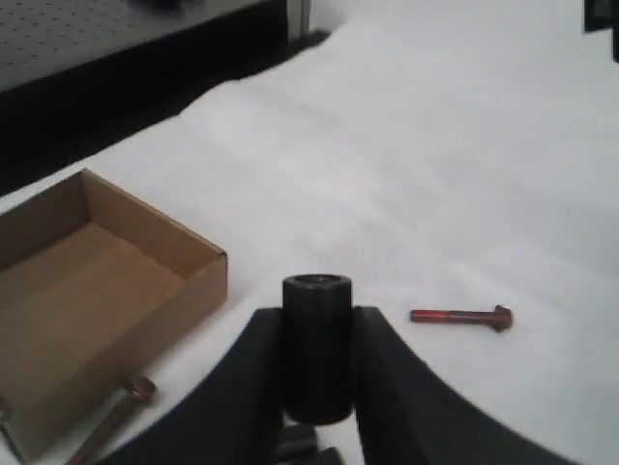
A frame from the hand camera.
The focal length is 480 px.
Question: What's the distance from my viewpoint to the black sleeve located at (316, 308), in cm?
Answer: ~11 centimeters

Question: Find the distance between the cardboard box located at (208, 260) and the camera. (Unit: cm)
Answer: ~32 centimeters

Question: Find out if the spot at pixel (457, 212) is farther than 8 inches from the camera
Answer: Yes

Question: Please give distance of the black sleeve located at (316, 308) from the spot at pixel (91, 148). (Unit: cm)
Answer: ~44 centimeters

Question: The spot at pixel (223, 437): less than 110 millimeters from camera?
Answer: Yes

